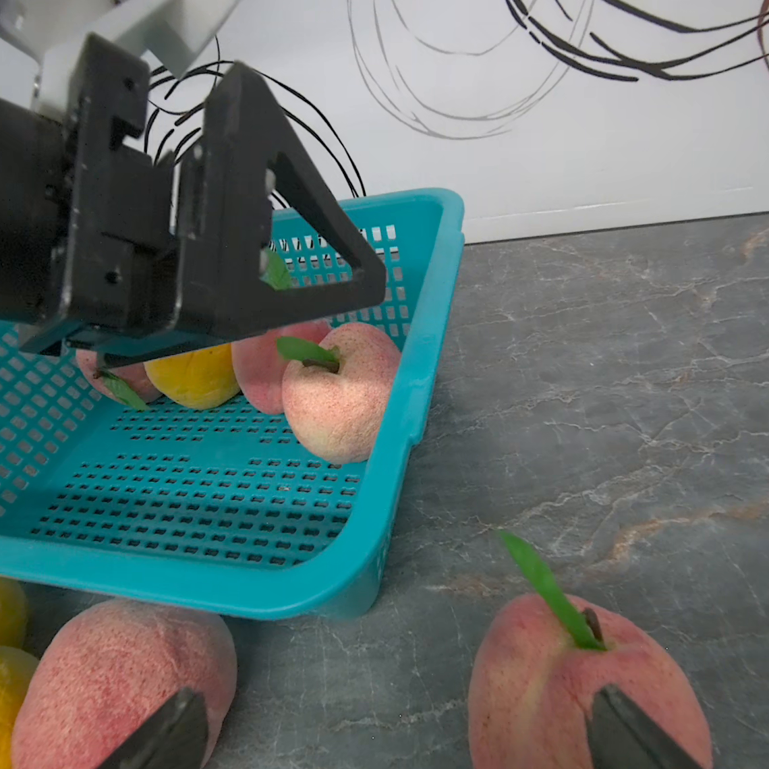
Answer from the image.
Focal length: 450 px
| axial distance tip to the pink peach at (257, 361) | 21 centimetres |
| the pink peach at (257, 361) left-right relation to gripper | left |
